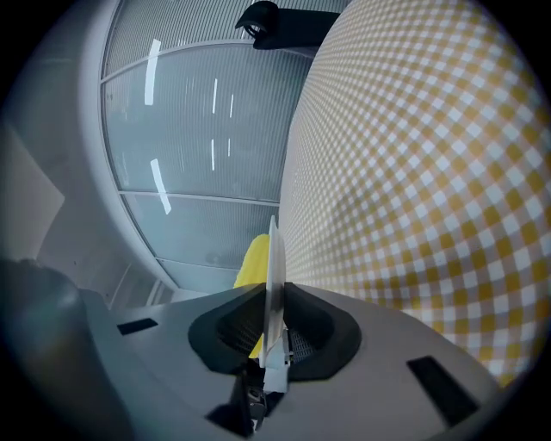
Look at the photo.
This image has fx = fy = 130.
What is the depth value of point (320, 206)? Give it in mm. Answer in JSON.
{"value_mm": 268}
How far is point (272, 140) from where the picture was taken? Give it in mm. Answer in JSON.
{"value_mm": 753}
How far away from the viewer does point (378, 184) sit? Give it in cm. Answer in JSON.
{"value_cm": 12.3}
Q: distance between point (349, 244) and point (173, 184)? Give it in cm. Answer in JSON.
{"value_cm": 121.1}
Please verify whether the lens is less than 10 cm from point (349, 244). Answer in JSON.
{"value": false}
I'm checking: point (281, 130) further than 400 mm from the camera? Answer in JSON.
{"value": true}
